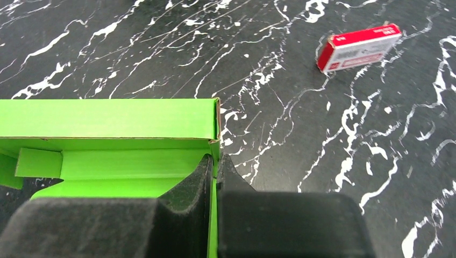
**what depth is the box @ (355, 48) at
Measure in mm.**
It's roughly 222 mm from the lens.

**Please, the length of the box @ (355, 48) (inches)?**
2.9 in.

